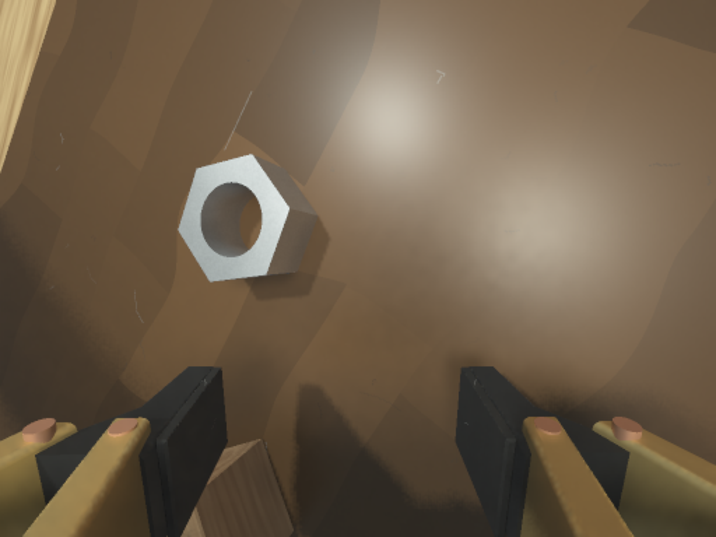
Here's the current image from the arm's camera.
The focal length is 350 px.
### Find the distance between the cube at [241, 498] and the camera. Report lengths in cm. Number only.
11.7

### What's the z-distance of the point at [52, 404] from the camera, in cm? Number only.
17.7

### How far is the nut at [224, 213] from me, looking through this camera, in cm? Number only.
12.7

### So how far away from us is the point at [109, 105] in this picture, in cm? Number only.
15.7

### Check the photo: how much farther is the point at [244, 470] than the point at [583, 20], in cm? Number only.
2.6

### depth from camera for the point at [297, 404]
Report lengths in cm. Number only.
13.1

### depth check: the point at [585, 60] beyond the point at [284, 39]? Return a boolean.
false

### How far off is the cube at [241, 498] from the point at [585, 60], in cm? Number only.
17.2

